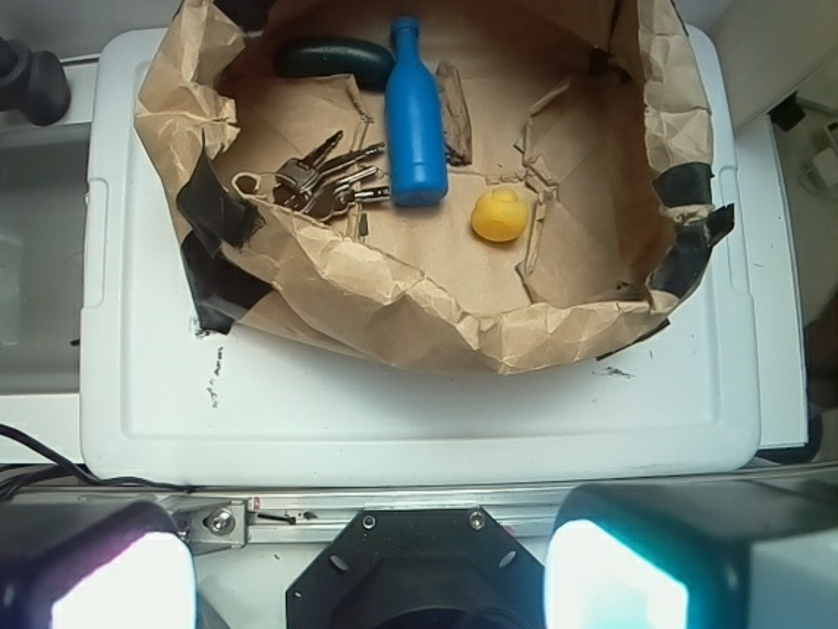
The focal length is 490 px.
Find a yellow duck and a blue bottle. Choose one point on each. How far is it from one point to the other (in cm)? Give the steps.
Yellow duck: pixel (498, 213), depth ~ 27.7 cm
Blue bottle: pixel (416, 113), depth ~ 27.2 cm
Difference in the image plane ~ 7.4 cm
Depth difference = 27.7 - 27.2 = 0.5 cm
Straight-line distance = sqrt(difference in the image plane**2 + depth difference**2) = sqrt(7.4**2 + 0.5**2) = 7.4 cm
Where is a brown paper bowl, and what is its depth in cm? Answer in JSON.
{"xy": [350, 286], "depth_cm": 18.2}
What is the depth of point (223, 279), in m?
0.243
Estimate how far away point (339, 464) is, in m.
0.280
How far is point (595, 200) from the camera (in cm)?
29.0
